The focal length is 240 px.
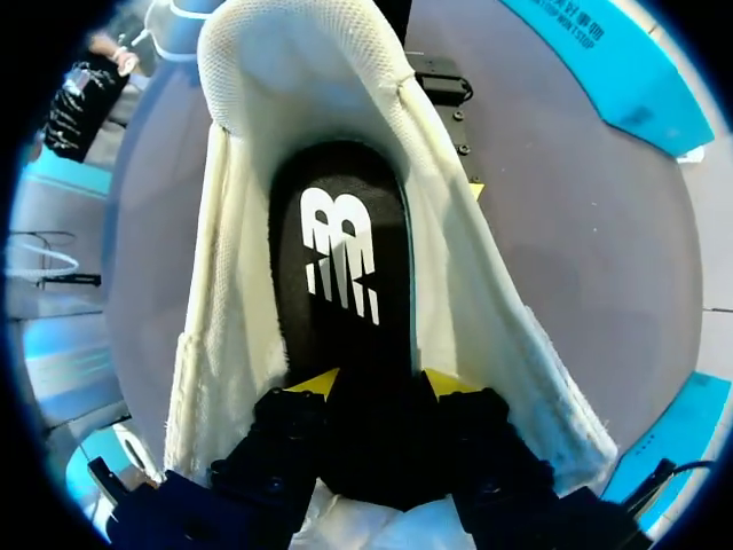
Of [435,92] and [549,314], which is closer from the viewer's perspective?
[435,92]

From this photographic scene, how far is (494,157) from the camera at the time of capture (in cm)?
13.4

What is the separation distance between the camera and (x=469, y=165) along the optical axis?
9.3 cm

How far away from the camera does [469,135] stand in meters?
0.135

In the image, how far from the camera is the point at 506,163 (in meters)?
0.134

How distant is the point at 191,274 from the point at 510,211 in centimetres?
22.9

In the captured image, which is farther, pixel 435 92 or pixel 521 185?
pixel 521 185

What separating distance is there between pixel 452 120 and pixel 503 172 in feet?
0.203

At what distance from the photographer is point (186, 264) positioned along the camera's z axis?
141mm

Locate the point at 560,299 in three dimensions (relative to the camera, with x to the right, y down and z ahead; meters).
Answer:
(0.121, 0.012, 0.132)

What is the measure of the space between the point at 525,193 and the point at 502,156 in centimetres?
3.0

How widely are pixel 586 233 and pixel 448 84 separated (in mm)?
144

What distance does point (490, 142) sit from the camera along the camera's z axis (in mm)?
135

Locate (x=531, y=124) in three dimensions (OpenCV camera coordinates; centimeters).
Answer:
(11.8, -12.5, 13.3)

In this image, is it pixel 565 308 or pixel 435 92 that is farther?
pixel 565 308

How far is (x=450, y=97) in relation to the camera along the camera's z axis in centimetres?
9.0

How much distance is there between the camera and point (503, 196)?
134 mm
